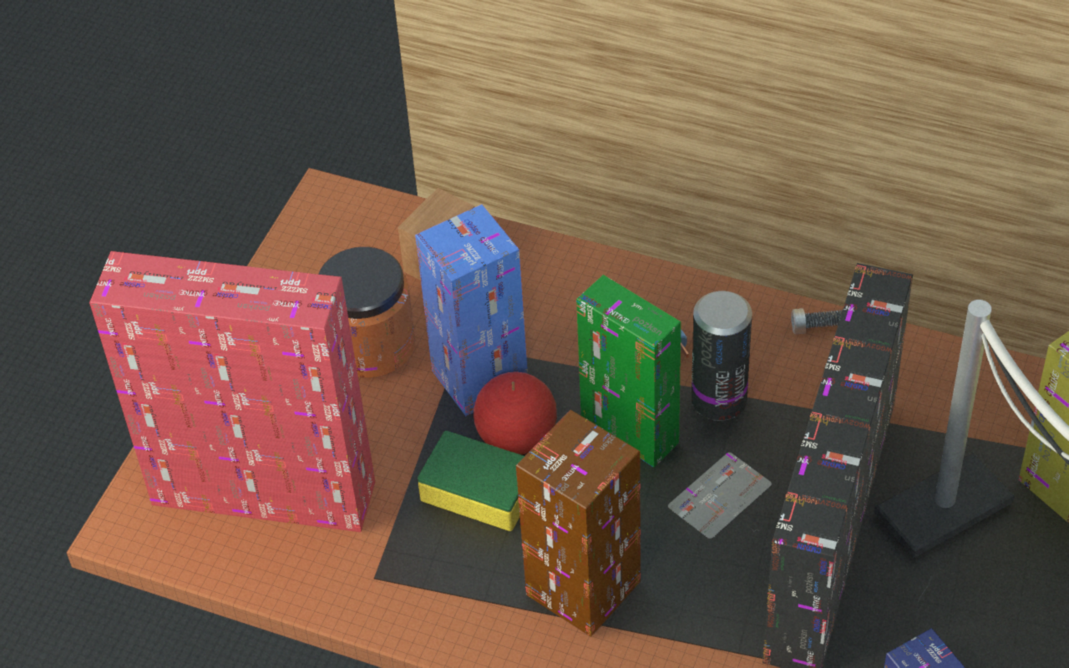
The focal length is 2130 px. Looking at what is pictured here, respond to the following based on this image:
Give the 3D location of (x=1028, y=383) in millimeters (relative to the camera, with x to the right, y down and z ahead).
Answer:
(398, 40, 1717)

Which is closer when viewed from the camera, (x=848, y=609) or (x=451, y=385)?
(x=848, y=609)

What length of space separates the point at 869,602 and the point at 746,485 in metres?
0.164

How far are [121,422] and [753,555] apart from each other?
4.489 ft

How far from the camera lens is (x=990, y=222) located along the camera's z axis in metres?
2.312

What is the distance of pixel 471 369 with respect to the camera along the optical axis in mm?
1992

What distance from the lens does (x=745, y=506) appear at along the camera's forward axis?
6.420 ft

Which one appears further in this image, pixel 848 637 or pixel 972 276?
pixel 972 276

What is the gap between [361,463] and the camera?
192.7 centimetres

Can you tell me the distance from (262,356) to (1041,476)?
71.0 cm

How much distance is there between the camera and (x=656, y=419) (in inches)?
76.31

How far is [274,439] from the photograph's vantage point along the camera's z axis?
1.870 meters

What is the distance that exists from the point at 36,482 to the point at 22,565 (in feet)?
0.458

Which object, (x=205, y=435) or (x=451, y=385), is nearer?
(x=205, y=435)

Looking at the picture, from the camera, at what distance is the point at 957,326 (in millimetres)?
2455

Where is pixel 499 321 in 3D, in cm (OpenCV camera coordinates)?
(-3.2, -1.1, 196.6)

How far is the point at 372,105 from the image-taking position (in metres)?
3.437

